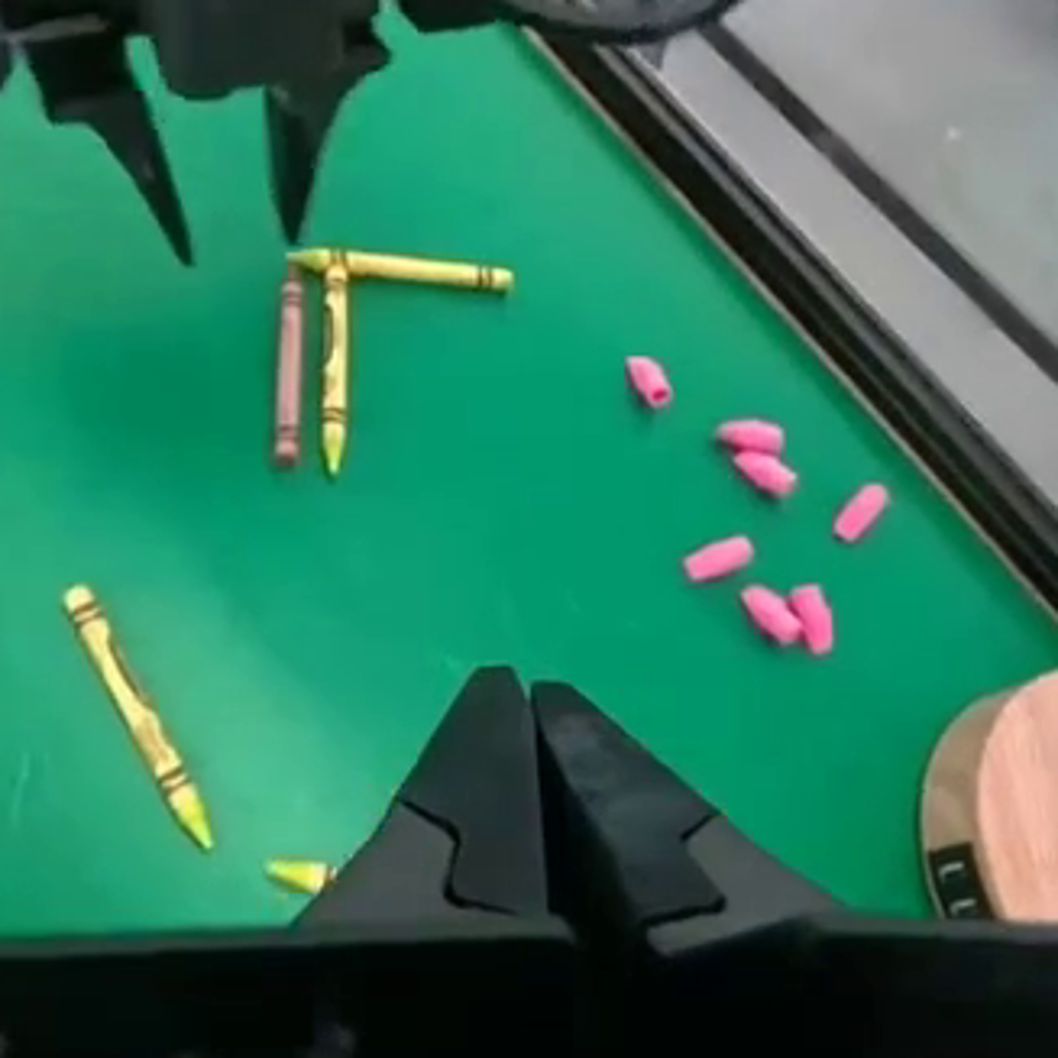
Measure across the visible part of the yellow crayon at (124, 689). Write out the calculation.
Real size ≈ 9.7 cm
Edge pixels: (72, 590), (209, 848)
Size in the image = sqrt((209 - 72)^2 + (848 - 590)^2) = 292 px
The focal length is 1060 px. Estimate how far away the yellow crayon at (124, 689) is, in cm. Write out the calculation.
Depth = focal length * real size / size in the image = 1060 * 9.7 / 292 = 35.2 cm
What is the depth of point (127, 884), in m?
0.318
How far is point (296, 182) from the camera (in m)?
0.375
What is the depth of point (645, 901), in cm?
6.7
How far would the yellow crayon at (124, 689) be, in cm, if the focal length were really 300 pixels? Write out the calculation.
Depth = focal length * real size / size in the image = 300 * 9.7 / 292 = 10.0 cm
